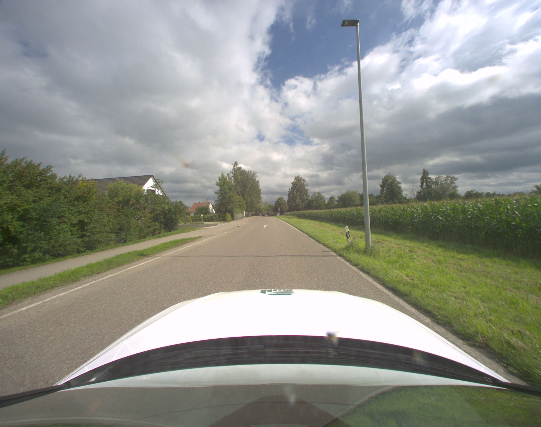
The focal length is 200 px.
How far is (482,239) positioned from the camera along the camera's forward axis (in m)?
8.59

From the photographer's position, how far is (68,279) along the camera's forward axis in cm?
496

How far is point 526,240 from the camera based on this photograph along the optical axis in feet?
22.9

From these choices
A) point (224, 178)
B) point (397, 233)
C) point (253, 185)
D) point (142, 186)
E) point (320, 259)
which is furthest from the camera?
point (253, 185)

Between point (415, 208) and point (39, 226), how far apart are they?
807 inches

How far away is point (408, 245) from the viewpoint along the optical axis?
30.1ft

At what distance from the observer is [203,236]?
14836mm

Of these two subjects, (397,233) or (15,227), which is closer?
(15,227)

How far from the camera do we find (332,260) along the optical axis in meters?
6.47

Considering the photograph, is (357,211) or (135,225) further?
(357,211)

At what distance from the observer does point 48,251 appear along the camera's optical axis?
9.85 m

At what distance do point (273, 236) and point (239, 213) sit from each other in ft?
113

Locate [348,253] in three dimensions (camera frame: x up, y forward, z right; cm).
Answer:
(-142, 706, 260)

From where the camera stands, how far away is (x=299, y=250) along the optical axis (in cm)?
840

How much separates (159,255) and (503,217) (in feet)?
41.9

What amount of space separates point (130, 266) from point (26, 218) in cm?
711

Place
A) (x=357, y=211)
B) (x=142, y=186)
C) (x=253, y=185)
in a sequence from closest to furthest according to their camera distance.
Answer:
(x=357, y=211) → (x=142, y=186) → (x=253, y=185)

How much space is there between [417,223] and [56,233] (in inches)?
766

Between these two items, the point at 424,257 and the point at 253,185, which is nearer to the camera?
the point at 424,257

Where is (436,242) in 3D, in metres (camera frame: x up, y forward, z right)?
(-1.42, 9.53, 7.63)

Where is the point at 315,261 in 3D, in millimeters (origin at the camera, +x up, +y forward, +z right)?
(-1520, 6288, 1294)

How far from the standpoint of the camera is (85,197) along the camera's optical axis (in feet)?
38.6

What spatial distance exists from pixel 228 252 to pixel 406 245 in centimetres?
794
